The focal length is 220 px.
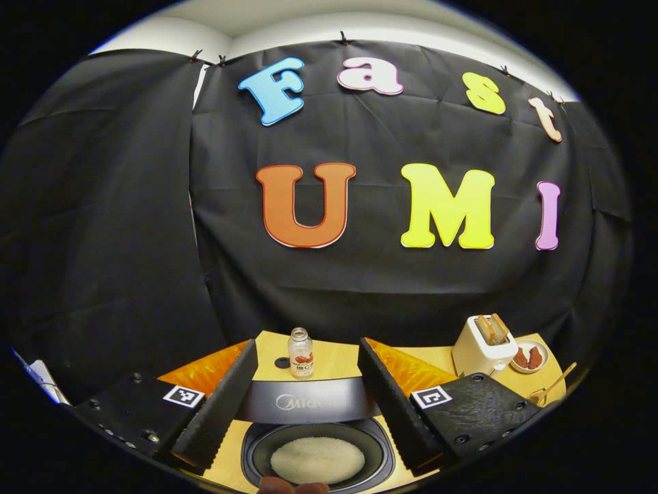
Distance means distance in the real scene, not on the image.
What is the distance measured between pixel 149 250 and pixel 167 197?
21.5 cm

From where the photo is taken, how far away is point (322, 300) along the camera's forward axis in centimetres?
71.7

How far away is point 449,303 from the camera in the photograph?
664 millimetres

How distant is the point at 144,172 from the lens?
0.48m

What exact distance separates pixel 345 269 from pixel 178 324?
654mm

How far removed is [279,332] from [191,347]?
37.5cm

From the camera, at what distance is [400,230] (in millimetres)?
663

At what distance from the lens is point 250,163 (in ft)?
2.18

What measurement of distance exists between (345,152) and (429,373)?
2.221 feet

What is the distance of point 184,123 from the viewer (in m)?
0.56

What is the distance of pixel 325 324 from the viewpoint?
2.416 ft

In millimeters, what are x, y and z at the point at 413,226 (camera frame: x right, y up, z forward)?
(270, 73, 656)

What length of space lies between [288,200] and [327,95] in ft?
1.48

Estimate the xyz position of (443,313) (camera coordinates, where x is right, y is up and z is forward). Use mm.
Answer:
(416, -267, 675)

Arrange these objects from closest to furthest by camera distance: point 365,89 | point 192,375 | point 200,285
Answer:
point 192,375
point 365,89
point 200,285

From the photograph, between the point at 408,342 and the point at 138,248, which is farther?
the point at 408,342

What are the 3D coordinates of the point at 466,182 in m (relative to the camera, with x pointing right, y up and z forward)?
(0.466, 0.246, 0.599)

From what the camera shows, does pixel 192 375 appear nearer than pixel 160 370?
Yes

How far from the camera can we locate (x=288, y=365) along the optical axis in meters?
0.52

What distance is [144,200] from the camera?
0.50 metres

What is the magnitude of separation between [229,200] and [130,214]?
14.08 inches

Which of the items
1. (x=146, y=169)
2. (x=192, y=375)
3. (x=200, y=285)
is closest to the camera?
(x=192, y=375)
